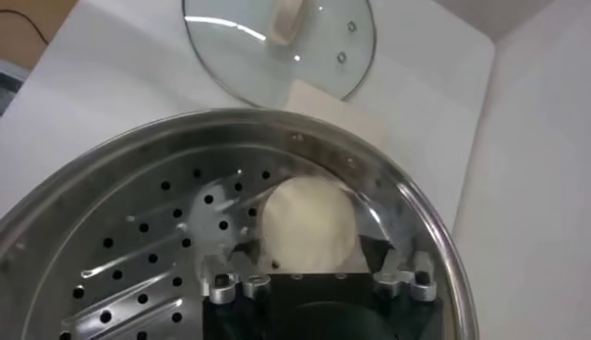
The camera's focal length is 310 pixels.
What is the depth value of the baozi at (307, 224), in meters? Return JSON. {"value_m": 0.235}
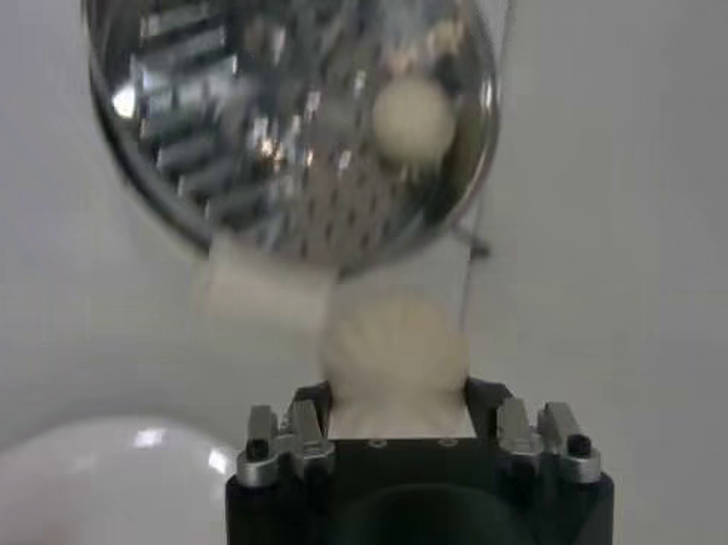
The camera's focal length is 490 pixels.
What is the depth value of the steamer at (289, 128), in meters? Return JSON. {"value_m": 0.395}
